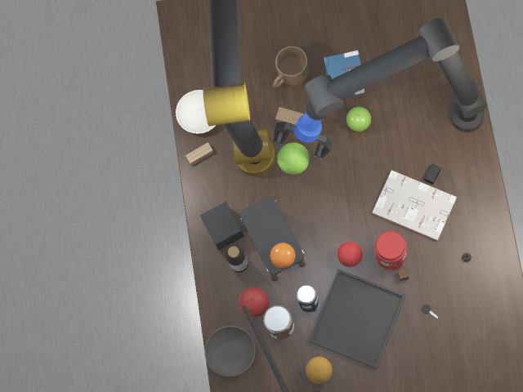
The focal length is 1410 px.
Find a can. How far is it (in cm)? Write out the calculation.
Position in the image: (279, 322)
Edges: (266, 328), (290, 316)
Apparent size = √((290 - 266)² + (328 - 316)²) = 27 px
Actual size ≈ 7.1 cm
Depth = focal length · actual size / apparent size = 1410 · 7.1 / 27 = 370.8 cm
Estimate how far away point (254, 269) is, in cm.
388.6
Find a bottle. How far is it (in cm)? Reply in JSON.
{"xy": [237, 259], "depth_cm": 377.9}
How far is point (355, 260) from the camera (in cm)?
380.8
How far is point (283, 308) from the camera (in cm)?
373.5
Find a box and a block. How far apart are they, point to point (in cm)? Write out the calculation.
Box: at (221, 225), depth ≈ 386.1 cm
Block: at (199, 153), depth ≈ 396.7 cm
Offset across the image ≈ 21.1 cm
Depth offset = 396.7 - 386.1 = 10.6 cm
Straight-line distance = √(offset across the image² + depth offset²) = √(21.1² + 10.6²) = 23.6 cm
